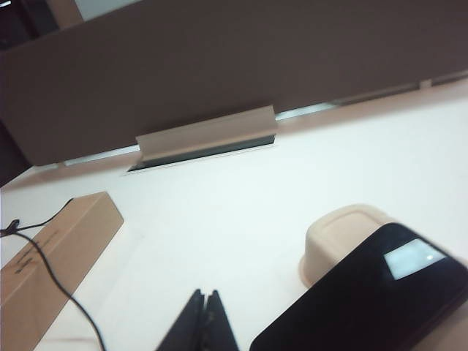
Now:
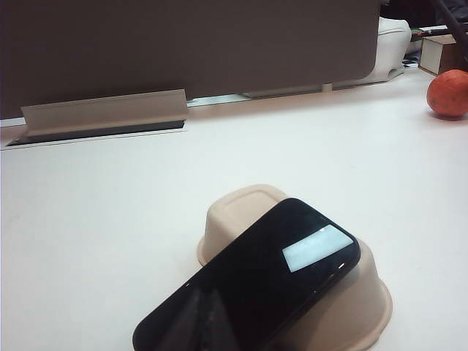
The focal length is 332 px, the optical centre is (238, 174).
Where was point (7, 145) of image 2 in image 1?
[128, 170]
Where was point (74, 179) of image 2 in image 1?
[183, 200]
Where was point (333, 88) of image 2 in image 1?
[432, 84]
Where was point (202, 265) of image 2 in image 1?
[306, 287]
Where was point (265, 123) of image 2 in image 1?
[358, 131]
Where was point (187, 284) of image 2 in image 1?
[293, 307]
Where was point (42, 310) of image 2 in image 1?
[171, 320]
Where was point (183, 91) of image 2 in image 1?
[270, 107]
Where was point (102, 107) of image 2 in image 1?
[200, 130]
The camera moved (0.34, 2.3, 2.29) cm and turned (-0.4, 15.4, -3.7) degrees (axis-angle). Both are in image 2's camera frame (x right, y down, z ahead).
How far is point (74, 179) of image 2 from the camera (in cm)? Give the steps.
Match in image 1: (183, 200)
Lens distortion: small
Corrected for the turn = (183, 200) rotated by (0.4, -15.4, 3.7) degrees = (83, 193)
Parallax in y = 193 − 179 = 14 px
Pixels from centre = 193 − 174 = 19 px
Depth = (focal length × move down − pixels from centre × move ahead) ÷ parallax = (332 × 2.3 − 19 × 2.29) ÷ 14 = (763.6 − 43.51) ÷ 14 = 720.09 ÷ 14 = 51.4 cm
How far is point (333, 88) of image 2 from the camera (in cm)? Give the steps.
Match in image 1: (432, 84)
Lens distortion: small
Corrected for the turn = (432, 84) rotated by (0.4, -15.4, 3.7) degrees = (331, 100)
Parallax in y = 100 − 88 = 12 px
Pixels from centre = 100 − 174 = -74 px
Depth = (focal length × move down − pixels from centre × move ahead) ÷ parallax = (332 × 2.3 − (-74) × 2.29) ÷ 12 = (763.6 − (-169.46)) ÷ 12 = 933.06 ÷ 12 = 77.8 cm
